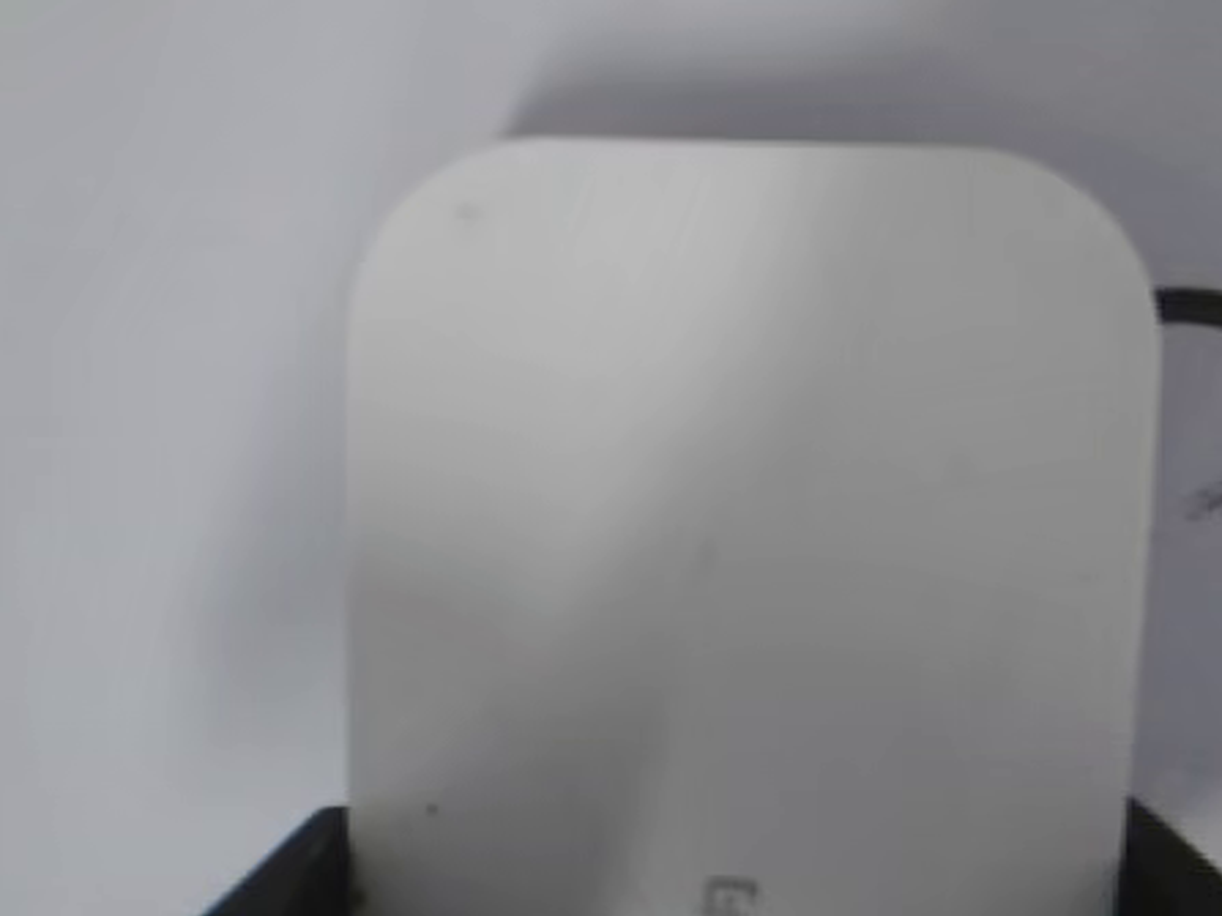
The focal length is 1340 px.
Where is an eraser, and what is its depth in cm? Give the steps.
Pixel: (744, 496)
Edge pixels: (351, 725), (1133, 725)
Span in the image = 1133 - 351 = 782 px
Physical span ≈ 6.3 cm
Depth = focal length * physical span / span in the image = 1340 * 6.3 / 782 = 10.8 cm
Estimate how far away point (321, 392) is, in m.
0.15
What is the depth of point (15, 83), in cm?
14.3
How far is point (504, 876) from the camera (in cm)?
11.0
